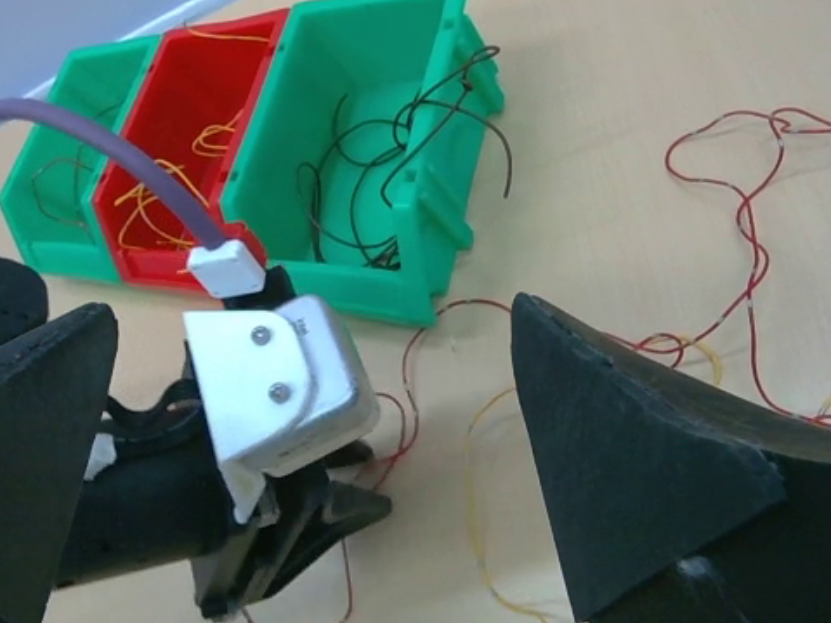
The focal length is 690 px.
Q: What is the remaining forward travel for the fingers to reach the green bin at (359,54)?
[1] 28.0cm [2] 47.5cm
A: [1]
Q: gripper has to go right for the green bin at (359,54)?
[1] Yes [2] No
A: [1]
